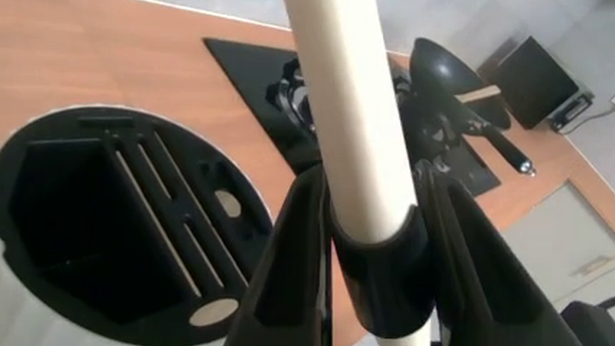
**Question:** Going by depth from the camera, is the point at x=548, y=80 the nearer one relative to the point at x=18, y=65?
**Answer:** No.

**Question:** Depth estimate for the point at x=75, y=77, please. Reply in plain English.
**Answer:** About 499 millimetres.

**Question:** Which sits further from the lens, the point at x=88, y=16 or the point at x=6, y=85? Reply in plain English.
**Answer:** The point at x=88, y=16 lies farther out.

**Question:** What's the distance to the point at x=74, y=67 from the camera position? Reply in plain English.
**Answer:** 505 millimetres from the camera.

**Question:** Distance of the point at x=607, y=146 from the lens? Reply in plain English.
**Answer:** Roughly 1670 millimetres from the viewpoint.

